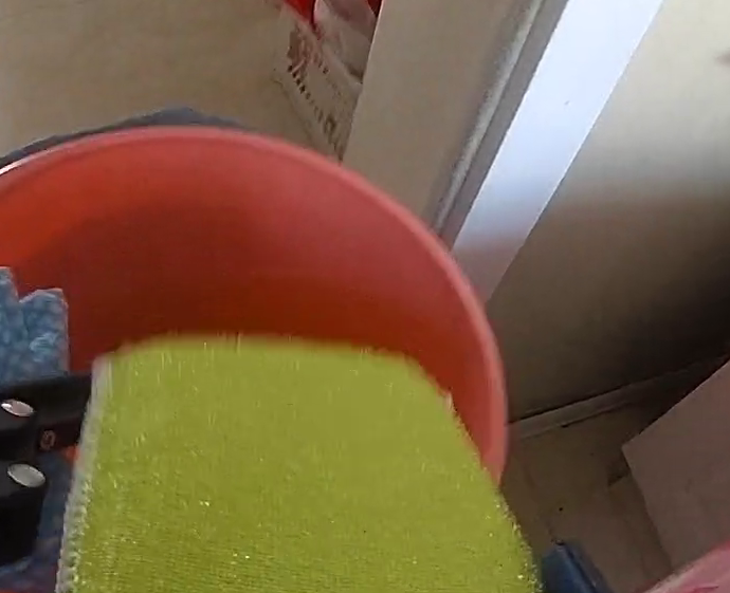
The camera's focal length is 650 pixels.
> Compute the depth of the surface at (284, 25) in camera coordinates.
101.1cm.
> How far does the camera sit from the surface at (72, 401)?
15.0cm.
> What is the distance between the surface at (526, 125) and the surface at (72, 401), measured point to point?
20.9cm.
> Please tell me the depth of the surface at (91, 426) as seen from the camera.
11.9cm.
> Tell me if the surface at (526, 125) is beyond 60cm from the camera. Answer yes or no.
No.
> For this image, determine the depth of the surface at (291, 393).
13.8cm.
